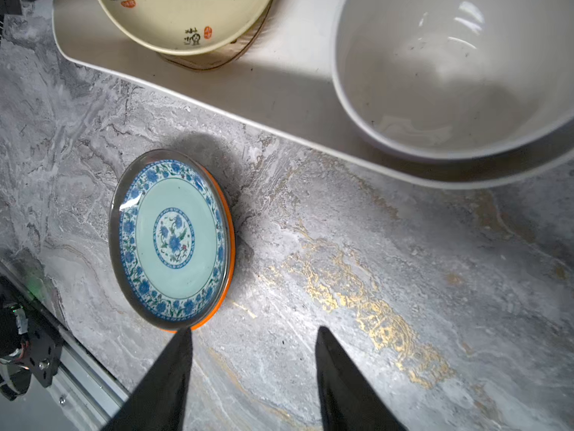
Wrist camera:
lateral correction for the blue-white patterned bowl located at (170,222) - left
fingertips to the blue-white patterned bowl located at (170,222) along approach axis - 15 cm
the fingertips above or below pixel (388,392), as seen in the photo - above
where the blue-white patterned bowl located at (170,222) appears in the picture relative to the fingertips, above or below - above
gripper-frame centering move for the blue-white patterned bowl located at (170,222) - 8 cm left and 5 cm down
